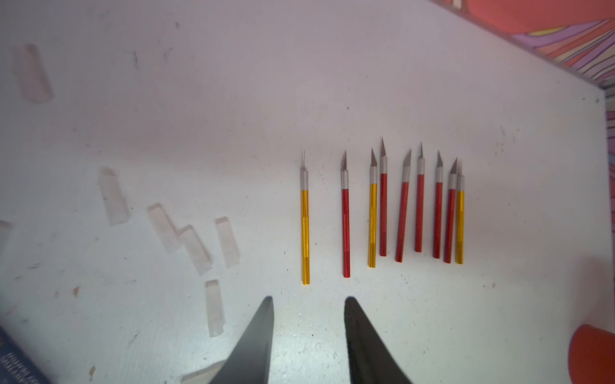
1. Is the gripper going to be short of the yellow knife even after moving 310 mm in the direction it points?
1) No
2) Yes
1) No
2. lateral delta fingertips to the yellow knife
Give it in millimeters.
Left 3 mm
